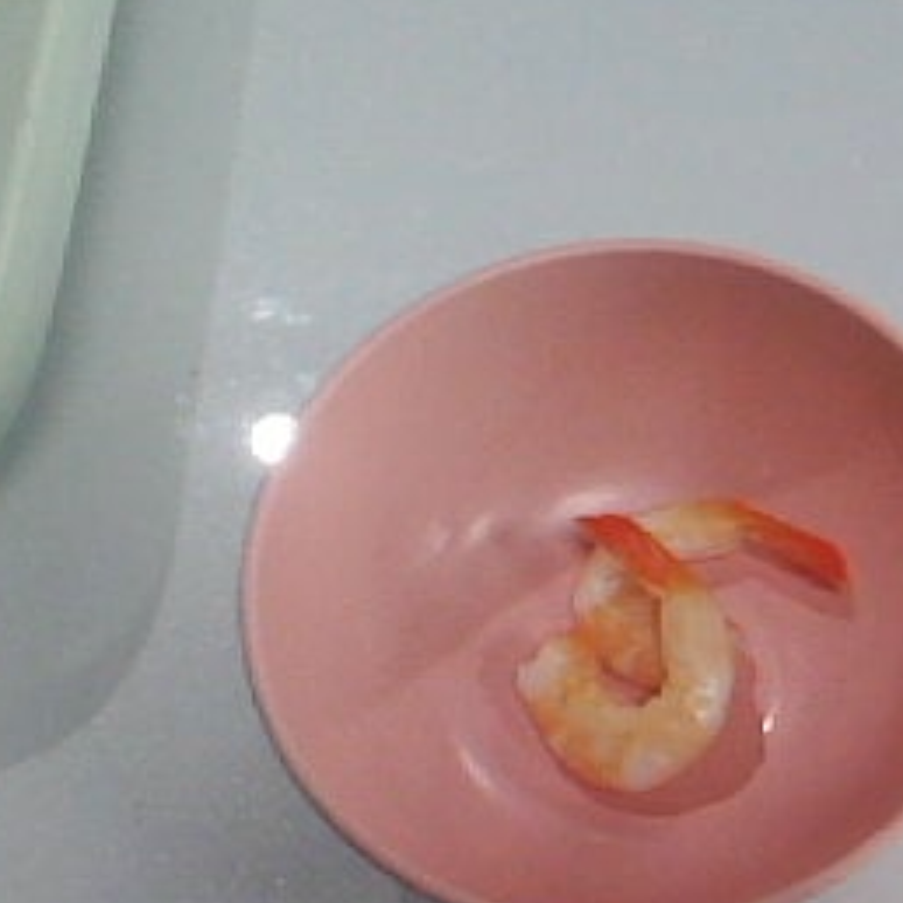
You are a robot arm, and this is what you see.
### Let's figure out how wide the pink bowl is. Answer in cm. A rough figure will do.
13 cm

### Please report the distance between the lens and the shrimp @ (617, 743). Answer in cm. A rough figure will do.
33 cm

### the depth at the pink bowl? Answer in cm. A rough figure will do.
34 cm

